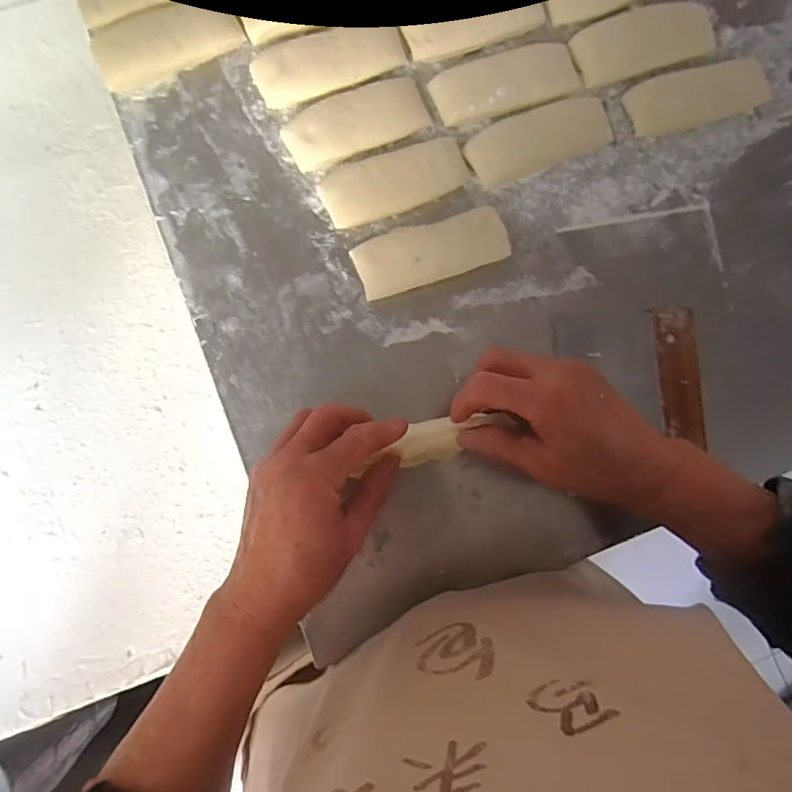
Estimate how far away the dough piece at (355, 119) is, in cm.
43.0
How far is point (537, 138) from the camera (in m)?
0.432
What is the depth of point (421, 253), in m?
0.408
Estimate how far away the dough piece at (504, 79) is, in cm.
43.2
